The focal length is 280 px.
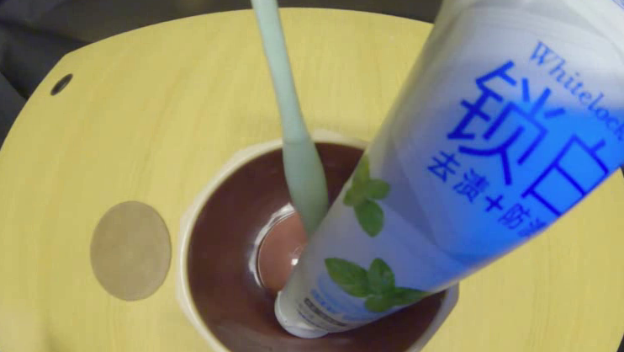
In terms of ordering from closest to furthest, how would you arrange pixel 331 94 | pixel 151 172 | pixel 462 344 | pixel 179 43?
pixel 462 344, pixel 151 172, pixel 331 94, pixel 179 43

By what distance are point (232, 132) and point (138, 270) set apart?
17.8 centimetres

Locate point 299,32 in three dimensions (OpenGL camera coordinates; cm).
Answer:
(-1.8, 22.9, -32.6)

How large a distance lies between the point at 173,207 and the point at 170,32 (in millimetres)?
349

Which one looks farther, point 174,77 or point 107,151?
point 174,77

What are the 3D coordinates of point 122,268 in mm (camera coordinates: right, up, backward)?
(-186, -94, -198)

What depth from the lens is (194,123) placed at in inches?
10.28

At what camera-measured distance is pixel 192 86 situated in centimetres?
28.4

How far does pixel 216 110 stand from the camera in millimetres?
267

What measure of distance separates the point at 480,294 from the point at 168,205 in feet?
1.026

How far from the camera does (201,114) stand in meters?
0.266

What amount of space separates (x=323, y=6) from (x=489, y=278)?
48.0 centimetres

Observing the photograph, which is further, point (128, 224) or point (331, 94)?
point (331, 94)

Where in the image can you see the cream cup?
[220,290]

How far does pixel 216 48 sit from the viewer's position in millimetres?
313

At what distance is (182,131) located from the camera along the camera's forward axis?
257 mm

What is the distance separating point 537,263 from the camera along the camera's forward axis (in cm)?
20.6

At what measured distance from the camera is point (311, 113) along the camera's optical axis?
0.264m

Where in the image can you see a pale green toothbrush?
(281, 80)

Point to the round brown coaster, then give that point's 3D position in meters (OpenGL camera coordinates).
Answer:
[130,250], at (-0.175, -0.075, -0.205)
